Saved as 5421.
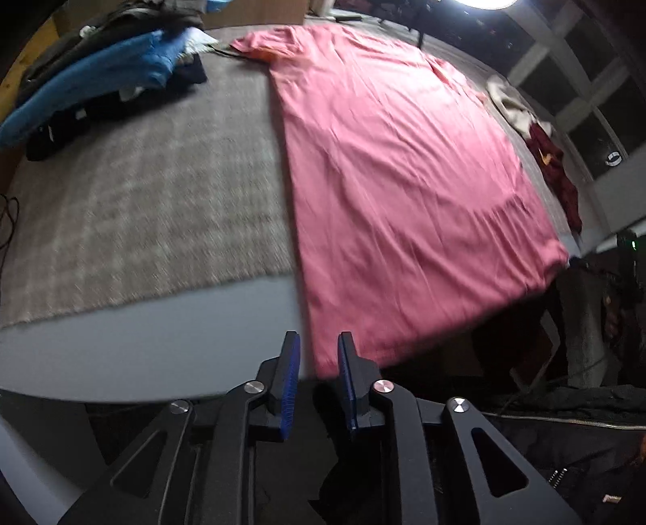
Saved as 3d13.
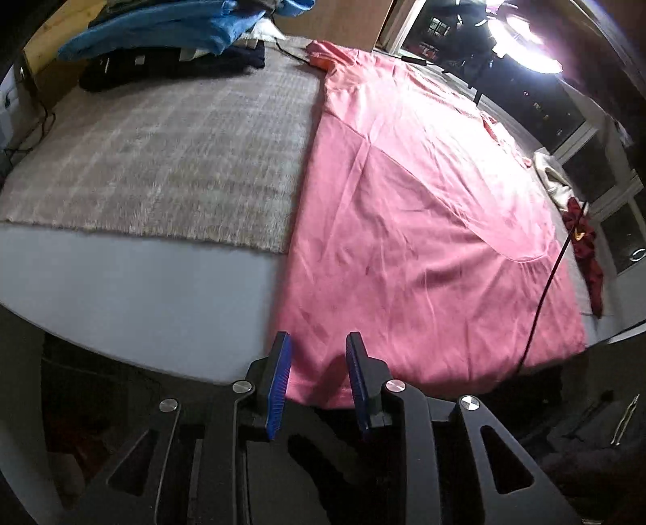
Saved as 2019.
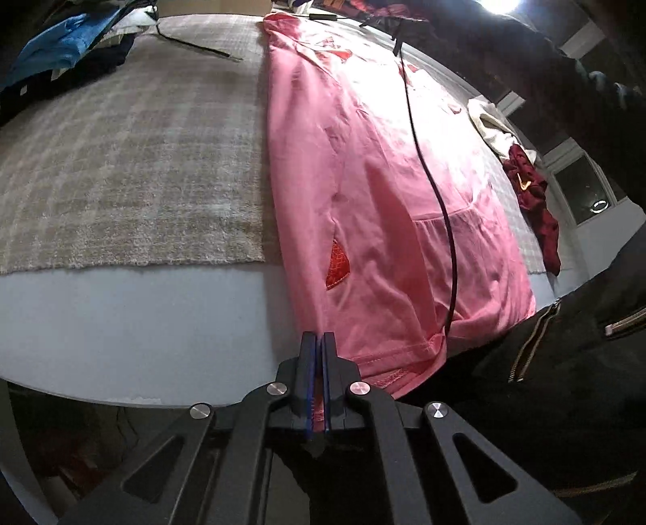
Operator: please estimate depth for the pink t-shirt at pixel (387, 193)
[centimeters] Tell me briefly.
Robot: 18.5 cm from the camera.
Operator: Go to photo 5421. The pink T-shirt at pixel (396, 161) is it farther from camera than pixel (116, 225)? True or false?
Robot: true
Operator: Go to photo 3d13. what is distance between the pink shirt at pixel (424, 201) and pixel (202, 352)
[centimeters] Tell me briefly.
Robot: Roughly 20.1 cm.
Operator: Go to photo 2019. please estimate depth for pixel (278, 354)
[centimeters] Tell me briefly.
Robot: It's roughly 13.3 cm from the lens.
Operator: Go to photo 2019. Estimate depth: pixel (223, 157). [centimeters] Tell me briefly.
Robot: I'd say 15.6 cm.
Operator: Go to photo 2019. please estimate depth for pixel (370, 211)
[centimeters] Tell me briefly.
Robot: Somewhere near 17.7 cm.
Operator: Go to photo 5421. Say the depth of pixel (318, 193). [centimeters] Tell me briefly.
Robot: Roughly 21.2 cm.
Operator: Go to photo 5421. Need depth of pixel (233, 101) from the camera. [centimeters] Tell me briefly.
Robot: Close to 23.9 cm.
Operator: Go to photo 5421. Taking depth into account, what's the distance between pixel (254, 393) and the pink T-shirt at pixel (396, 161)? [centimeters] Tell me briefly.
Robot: Approximately 25.7 cm.
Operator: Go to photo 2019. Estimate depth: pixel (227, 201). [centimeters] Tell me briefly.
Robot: About 14.7 cm.
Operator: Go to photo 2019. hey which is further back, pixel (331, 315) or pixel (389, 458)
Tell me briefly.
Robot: Pixel (331, 315) is deeper.
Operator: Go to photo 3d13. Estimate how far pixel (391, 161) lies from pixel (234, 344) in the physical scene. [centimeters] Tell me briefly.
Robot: roughly 19.9 cm
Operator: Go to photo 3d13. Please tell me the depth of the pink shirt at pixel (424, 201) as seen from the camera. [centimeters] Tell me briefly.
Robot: 19.8 cm.
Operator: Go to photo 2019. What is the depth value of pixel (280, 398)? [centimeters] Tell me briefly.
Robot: Around 7.3 cm.
